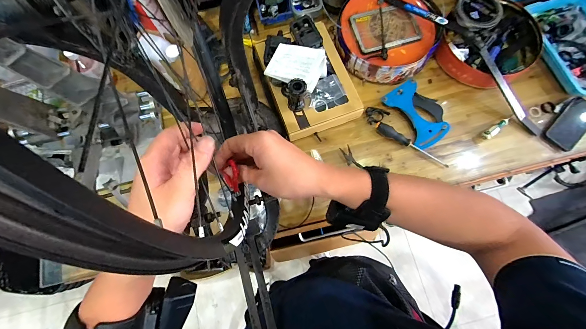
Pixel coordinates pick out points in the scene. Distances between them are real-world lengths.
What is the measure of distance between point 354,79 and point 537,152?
22.77 inches

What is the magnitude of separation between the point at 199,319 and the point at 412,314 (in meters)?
1.320

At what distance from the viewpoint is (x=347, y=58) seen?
29.83 inches

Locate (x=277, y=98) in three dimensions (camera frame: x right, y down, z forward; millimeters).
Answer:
(-43, -184, 706)

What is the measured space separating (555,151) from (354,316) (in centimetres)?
84.6

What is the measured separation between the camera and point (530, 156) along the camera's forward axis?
29.44 inches

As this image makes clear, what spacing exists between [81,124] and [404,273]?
1.605 meters

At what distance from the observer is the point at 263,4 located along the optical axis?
2.623ft

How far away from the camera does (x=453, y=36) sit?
0.769 metres

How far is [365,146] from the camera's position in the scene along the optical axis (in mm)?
742

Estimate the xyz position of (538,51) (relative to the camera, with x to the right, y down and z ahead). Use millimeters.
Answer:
(744, -343, 767)

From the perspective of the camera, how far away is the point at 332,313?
32.5 cm

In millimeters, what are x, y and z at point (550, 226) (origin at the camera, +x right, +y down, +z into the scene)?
(1699, 412, 1672)

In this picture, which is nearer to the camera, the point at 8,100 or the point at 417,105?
the point at 8,100

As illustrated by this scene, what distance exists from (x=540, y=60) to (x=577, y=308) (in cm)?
89.6

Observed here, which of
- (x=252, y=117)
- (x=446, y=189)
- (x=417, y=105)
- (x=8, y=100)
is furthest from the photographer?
(x=417, y=105)

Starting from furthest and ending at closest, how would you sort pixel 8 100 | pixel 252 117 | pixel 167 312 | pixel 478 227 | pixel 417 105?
pixel 417 105, pixel 8 100, pixel 252 117, pixel 478 227, pixel 167 312

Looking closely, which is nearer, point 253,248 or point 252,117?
point 253,248

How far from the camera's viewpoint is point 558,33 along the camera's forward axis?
789 millimetres

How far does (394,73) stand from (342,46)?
172 millimetres

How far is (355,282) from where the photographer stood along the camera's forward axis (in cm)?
42.7

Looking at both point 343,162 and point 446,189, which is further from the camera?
point 343,162

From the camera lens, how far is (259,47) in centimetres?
74.6
